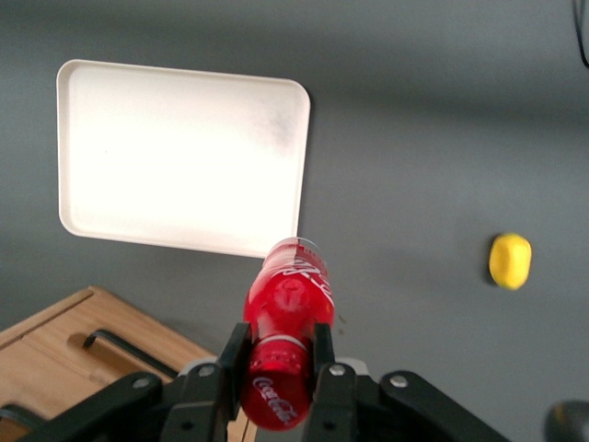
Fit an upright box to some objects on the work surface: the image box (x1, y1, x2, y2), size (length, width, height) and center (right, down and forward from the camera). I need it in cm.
- yellow object: [489, 233, 532, 290], [8.0, 4.5, 4.8], [31.7, 5.7, 52.3] cm

